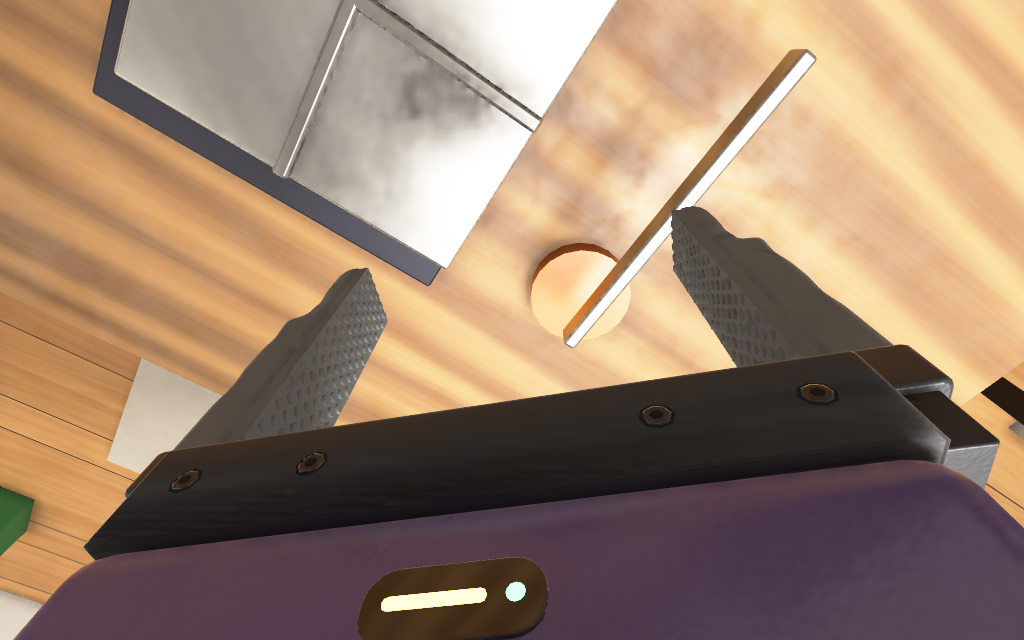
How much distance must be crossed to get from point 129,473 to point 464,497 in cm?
191.1

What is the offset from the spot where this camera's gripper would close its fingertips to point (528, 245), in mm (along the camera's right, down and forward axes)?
(8, -32, 153)

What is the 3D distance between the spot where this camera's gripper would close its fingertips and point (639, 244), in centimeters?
10.5

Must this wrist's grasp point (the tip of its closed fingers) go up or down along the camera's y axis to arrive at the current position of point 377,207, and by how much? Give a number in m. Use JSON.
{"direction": "up", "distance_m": 0.040}

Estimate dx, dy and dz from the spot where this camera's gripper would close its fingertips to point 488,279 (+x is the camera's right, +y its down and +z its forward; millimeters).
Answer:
(-20, -10, 166)

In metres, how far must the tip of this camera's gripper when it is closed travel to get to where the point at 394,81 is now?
0.117

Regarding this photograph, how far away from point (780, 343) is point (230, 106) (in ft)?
0.841

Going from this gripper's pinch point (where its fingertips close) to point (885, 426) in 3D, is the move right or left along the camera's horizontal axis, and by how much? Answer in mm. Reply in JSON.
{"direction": "right", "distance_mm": 41}

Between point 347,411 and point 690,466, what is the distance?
1.279 ft

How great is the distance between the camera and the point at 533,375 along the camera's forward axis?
389 millimetres

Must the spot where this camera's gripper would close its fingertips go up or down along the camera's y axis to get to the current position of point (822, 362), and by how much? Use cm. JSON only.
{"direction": "down", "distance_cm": 2.5}

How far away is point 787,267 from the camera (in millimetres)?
118

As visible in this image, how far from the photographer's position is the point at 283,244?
13.51 inches

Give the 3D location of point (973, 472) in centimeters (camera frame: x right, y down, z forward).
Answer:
(6.4, 2.1, 6.9)

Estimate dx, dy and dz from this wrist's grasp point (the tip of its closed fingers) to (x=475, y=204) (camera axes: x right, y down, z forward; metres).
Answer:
(-0.022, -0.041, 0.072)

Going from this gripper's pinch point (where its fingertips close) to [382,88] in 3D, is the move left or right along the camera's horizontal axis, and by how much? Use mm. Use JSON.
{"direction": "left", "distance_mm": 63}

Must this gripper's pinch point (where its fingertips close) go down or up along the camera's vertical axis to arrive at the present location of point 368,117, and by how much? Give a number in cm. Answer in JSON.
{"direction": "up", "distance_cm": 7.8}

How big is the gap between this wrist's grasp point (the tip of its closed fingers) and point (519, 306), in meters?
0.176

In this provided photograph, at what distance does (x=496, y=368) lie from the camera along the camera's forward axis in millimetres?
387

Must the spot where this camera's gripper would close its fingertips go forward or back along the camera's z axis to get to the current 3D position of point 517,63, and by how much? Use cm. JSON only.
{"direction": "forward", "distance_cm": 4.0}
